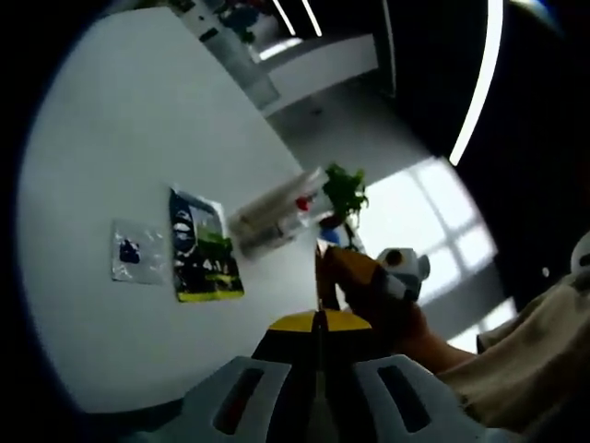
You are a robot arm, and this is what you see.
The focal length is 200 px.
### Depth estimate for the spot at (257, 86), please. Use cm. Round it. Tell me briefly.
The spot at (257, 86) is at a depth of 145 centimetres.

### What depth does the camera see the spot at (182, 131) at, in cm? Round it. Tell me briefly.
The spot at (182, 131) lies at roughly 27 centimetres from the camera.

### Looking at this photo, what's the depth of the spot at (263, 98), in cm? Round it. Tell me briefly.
The spot at (263, 98) sits 160 centimetres from the camera.

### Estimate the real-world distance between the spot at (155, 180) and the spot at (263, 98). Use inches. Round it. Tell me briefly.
Between the spot at (155, 180) and the spot at (263, 98), the distance is 75 inches.

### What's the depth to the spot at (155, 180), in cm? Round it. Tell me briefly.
The estimated depth of the spot at (155, 180) from the camera is 19 centimetres.

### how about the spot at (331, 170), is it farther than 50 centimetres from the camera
yep

